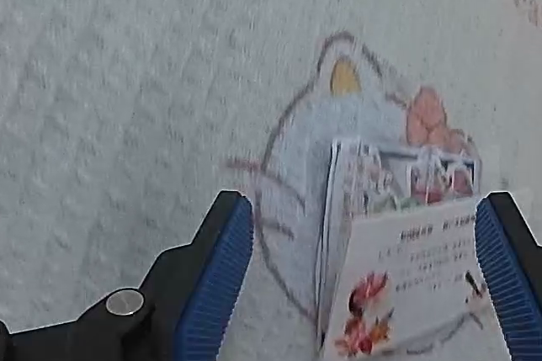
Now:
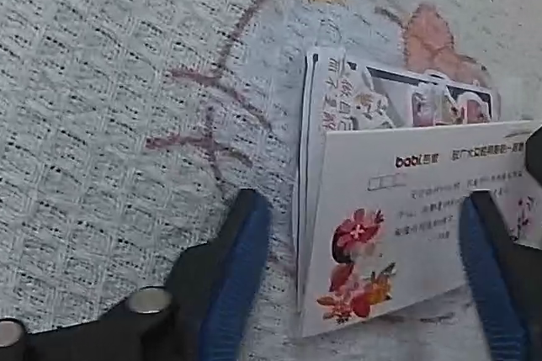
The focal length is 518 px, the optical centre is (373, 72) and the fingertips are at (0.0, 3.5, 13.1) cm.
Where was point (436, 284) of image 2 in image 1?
[424, 324]
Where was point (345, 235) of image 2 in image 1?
[359, 293]
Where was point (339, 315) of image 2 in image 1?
[349, 353]
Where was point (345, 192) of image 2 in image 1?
[363, 260]
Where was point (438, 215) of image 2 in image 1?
[430, 272]
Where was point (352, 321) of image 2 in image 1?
[358, 356]
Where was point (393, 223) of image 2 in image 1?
[395, 281]
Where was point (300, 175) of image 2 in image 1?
[323, 241]
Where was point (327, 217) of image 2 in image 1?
[346, 280]
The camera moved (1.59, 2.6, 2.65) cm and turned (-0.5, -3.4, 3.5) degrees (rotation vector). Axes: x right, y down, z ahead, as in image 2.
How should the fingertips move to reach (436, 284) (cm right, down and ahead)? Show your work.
Match in image 1: (424, 324)
Lens distortion: too large to triangulate
Depth by eye ≈ 14.8 cm
Right of the camera ≈ 1.9 cm
Down from the camera ≈ 6.5 cm
Offset = (right, down, depth) - fingertips = (1.9, 6.5, 14.8) - (0.0, 3.5, 13.1) = (1.9, 3.0, 1.7) cm
Would the fingertips close on that exact spot? no
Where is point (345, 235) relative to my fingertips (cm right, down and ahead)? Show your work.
Match in image 1: (359, 293)
Lens distortion: noticeable, but triangulation still works here
Without the rotation = (359, 293) rotated by (0.5, 3.4, -3.5) degrees = (403, 287)
Shift in x = 403 - 345 = 58 px
Pixels from centre = 403 - 373 = 30 px
Depth = (focal length · move right - pixels from centre · move ahead) / shift = (518 · 1.59 - 30 · 2.65) / 58 = (823.62 - 79.5) / 58 = 744.12 / 58 = 12.8 cm
Right of the camera ≈ -0.7 cm
Down from the camera ≈ 4.2 cm
Offset = (right, down, depth) - fingertips = (-0.7, 4.2, 12.8) - (0.0, 3.5, 13.1) = (-0.7, 0.7, -0.3) cm
Would the fingertips close on that exact spot? yes
